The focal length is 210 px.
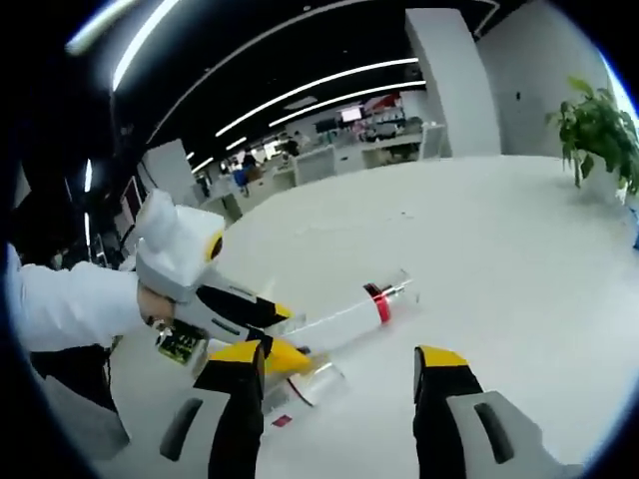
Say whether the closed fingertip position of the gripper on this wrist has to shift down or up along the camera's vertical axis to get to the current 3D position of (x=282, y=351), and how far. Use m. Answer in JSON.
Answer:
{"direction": "down", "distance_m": 0.033}

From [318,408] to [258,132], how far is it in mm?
6164

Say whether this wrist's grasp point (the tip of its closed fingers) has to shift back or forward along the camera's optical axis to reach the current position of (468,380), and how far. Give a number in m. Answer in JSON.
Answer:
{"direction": "back", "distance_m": 0.068}

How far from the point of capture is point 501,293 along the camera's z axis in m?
0.181

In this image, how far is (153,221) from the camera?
103 millimetres

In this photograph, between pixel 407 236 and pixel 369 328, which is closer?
pixel 369 328

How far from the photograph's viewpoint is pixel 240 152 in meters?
4.928

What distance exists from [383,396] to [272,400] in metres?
0.095

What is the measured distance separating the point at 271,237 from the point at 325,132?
5.408 m

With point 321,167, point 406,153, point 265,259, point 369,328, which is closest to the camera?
point 369,328

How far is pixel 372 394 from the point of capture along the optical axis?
0.149 metres

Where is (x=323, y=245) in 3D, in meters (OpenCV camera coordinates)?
(-0.016, -0.006, 0.416)

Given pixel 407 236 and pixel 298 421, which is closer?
pixel 298 421

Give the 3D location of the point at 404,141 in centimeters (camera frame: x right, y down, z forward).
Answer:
(86.7, -129.0, 217.9)

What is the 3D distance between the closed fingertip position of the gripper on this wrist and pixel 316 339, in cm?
8.0

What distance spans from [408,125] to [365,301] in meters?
3.997

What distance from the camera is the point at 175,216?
0.401ft

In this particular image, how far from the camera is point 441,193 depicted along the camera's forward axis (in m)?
0.470

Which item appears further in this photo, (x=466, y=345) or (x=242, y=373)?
(x=466, y=345)

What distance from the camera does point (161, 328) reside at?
325mm

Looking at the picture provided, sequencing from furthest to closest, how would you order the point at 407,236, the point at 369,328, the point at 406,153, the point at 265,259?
the point at 406,153 → the point at 265,259 → the point at 407,236 → the point at 369,328

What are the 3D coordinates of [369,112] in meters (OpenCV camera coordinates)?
(0.989, -3.596, 4.636)

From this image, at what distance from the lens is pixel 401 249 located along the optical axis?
12.65 inches

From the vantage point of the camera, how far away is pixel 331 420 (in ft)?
0.447

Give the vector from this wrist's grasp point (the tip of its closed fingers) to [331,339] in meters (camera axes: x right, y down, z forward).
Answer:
(-0.011, 0.036, 0.072)

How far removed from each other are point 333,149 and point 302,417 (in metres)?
1.968

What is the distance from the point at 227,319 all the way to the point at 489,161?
96.4 cm
